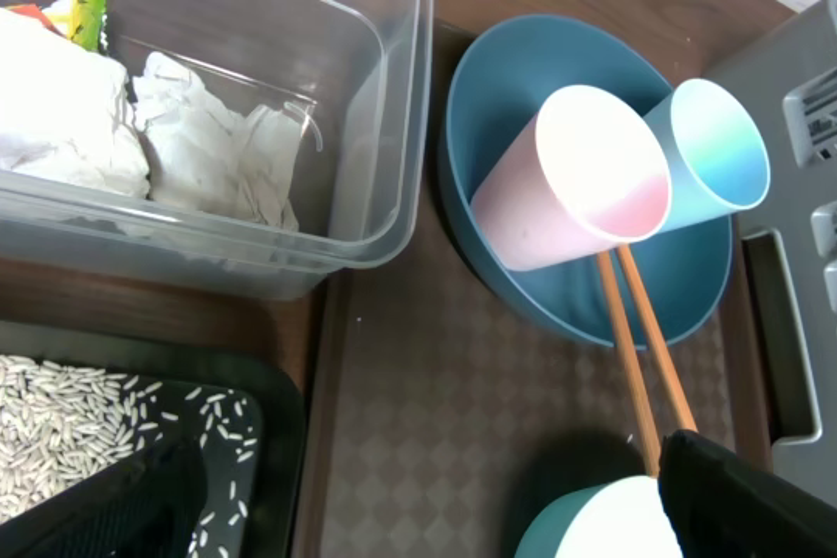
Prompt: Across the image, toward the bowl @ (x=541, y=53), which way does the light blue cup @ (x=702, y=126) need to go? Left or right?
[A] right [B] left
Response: B

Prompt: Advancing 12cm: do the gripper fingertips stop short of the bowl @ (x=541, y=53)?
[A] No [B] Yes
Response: B

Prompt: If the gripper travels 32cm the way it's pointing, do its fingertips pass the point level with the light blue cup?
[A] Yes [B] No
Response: A

